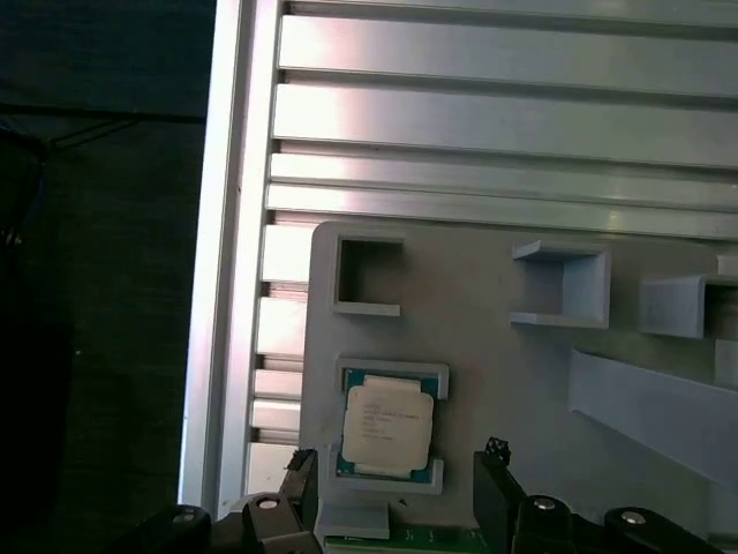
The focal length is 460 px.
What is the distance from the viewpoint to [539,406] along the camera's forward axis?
0.241 meters

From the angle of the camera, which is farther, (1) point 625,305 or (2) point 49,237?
(2) point 49,237

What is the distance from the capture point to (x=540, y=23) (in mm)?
254

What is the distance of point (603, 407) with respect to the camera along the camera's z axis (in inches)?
8.24

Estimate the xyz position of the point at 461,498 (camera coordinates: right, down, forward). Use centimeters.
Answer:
(5.0, 11.3, 24.0)

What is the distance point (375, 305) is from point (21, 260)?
1.240 meters

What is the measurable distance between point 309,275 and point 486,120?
0.129 meters

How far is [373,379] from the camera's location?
0.749 ft

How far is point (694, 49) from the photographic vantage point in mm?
250

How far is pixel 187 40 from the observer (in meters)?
1.121

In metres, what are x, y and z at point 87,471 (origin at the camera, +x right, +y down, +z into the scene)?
(-0.672, 0.451, 1.083)

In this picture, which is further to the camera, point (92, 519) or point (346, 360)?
point (92, 519)

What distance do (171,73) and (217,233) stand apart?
1.076 meters

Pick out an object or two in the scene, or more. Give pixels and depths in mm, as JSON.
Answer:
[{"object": "small square silvery cpu", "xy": [389, 431], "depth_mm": 226}]

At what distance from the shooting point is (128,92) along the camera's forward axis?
3.683 feet

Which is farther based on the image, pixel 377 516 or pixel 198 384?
pixel 198 384

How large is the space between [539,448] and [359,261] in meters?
0.137

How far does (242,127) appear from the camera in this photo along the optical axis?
0.851ft
